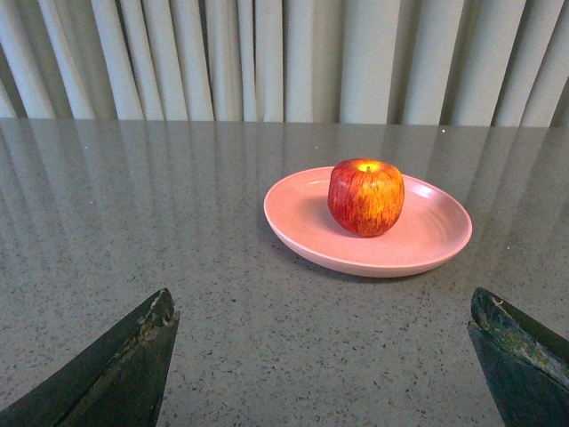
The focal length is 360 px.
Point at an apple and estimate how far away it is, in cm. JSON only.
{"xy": [364, 196], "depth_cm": 29.2}
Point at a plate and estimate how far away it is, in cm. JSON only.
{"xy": [428, 239], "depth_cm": 32.9}
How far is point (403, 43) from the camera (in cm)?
66.6
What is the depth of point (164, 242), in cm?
32.9
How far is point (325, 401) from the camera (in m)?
0.193
